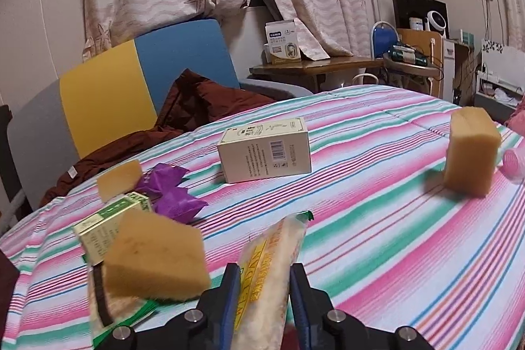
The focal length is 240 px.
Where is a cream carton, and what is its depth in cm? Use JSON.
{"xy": [265, 155], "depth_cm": 24.9}
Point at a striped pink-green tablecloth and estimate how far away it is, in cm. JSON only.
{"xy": [386, 227], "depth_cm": 17.1}
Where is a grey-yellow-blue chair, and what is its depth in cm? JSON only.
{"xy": [113, 90], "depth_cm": 73.9}
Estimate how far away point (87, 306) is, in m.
0.153
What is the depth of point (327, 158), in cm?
27.5
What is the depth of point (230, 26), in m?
1.038
